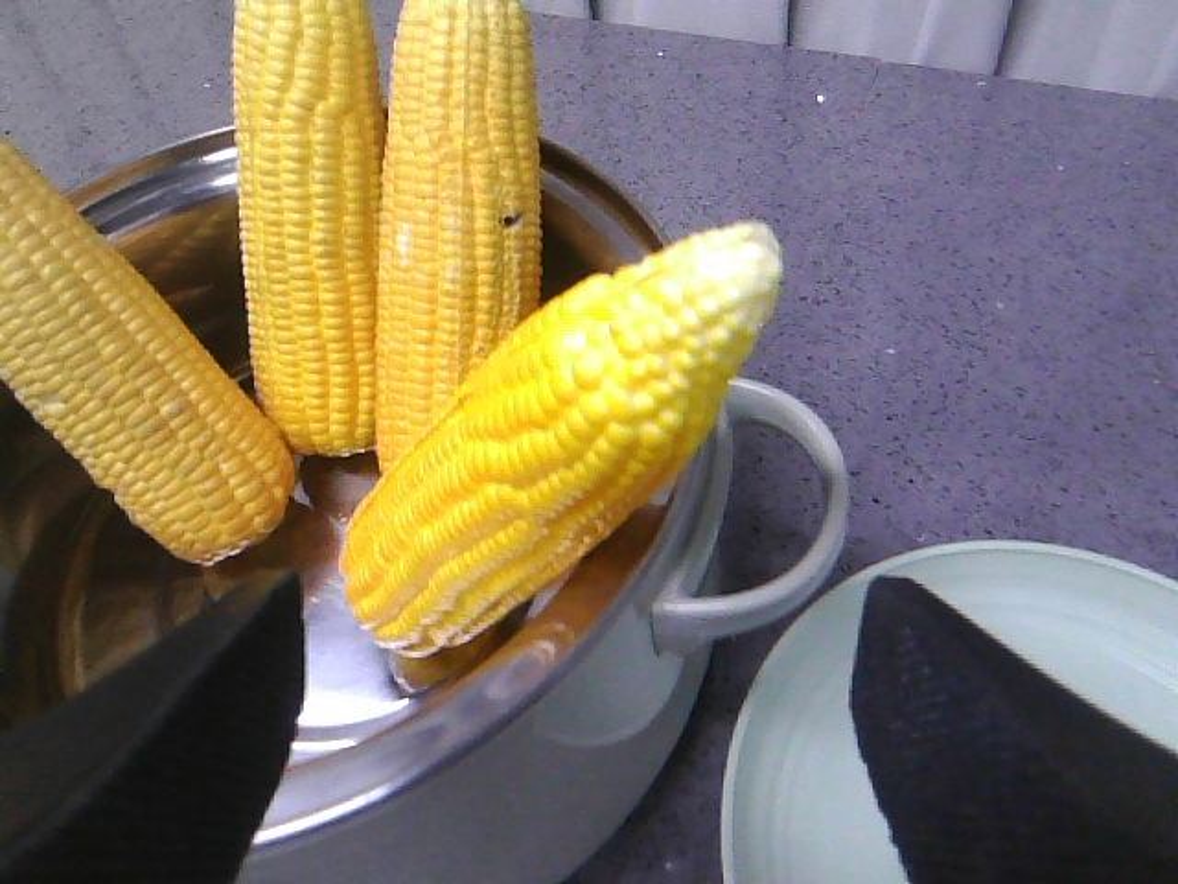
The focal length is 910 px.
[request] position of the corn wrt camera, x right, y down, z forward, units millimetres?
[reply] (0, -1, 169)
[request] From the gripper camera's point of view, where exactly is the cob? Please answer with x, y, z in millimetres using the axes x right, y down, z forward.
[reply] (-84, -89, 273)
